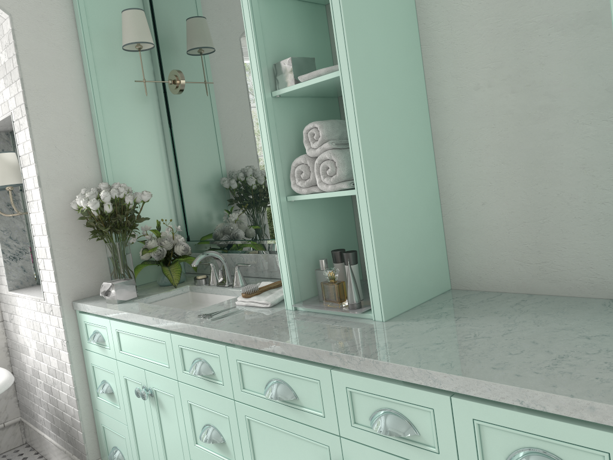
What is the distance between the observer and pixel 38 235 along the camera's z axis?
3.06 meters

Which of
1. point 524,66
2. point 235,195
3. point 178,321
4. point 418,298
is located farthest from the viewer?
point 235,195

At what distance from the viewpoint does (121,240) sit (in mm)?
3052

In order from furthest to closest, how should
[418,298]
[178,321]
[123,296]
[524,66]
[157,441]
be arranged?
1. [123,296]
2. [157,441]
3. [178,321]
4. [418,298]
5. [524,66]

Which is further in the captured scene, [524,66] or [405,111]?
[405,111]

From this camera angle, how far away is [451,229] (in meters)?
2.06

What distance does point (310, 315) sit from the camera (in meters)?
2.00

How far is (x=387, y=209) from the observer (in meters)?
1.83

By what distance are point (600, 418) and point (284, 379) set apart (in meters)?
0.99

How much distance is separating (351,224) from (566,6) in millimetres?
1180

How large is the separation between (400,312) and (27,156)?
90.3 inches

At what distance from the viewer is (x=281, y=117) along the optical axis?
2.12m

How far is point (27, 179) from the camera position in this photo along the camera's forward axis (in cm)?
304

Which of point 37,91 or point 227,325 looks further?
point 37,91

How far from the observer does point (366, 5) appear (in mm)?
1814

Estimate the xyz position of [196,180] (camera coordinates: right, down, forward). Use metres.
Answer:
(-0.68, -0.17, 3.25)

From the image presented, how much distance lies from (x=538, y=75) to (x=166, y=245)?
212 centimetres

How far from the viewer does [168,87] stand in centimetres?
331

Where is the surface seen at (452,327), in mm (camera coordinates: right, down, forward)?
(450, 369, 1639)

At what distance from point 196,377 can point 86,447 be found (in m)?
1.35

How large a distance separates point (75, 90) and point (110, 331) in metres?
1.41

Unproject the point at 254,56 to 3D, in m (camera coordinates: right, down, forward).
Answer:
(-0.20, -0.59, 2.06)

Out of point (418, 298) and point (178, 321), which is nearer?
point (418, 298)
